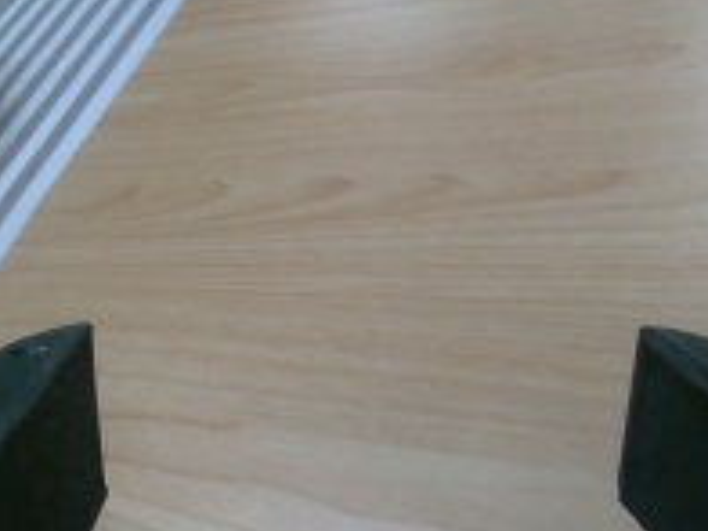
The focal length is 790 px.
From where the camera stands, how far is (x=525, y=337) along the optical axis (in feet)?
0.662

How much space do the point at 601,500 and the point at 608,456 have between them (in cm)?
1.0

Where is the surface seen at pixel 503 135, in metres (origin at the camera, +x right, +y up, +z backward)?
(0.047, 0.041, -0.258)

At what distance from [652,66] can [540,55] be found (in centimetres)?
3.8

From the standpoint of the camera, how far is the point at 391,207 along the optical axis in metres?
0.251

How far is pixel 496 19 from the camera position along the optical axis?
11.99 inches

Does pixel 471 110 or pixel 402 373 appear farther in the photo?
pixel 471 110

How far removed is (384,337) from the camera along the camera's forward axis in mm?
216

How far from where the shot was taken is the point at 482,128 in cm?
26.4

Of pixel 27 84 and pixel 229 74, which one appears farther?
pixel 27 84

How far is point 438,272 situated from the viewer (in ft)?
0.742

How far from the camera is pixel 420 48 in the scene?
1.009 feet

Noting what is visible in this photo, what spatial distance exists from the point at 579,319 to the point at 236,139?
15.9cm

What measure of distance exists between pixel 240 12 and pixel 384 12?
0.266 ft

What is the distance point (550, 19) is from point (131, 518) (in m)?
0.221

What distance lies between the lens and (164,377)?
0.756ft

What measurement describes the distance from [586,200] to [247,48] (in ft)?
0.606

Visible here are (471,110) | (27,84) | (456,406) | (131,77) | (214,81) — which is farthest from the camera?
(27,84)

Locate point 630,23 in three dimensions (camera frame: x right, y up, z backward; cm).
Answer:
(9.2, 8.1, -27.7)

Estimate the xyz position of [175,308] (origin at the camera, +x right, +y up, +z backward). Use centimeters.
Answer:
(-5.8, -1.4, -25.0)

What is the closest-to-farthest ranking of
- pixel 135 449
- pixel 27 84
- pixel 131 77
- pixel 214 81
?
pixel 135 449 → pixel 214 81 → pixel 131 77 → pixel 27 84

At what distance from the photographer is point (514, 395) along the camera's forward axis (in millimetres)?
191

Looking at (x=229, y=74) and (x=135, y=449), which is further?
(x=229, y=74)
